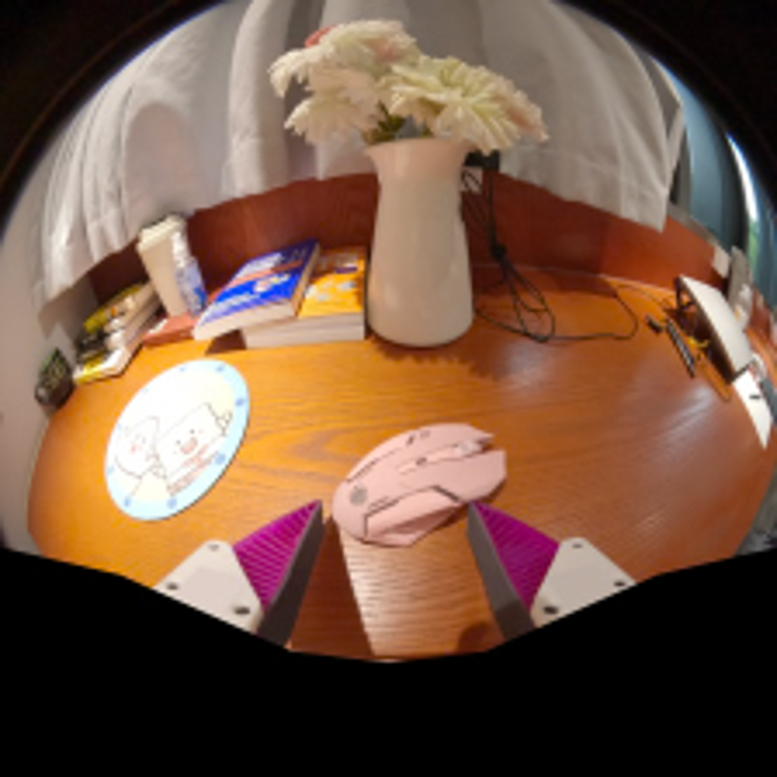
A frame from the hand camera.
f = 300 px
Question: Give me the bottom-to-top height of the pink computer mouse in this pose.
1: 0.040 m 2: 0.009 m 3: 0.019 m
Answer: 1

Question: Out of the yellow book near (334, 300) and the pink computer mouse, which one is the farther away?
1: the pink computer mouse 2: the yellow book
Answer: 2

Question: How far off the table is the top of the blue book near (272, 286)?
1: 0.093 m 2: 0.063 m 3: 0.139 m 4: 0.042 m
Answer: 2

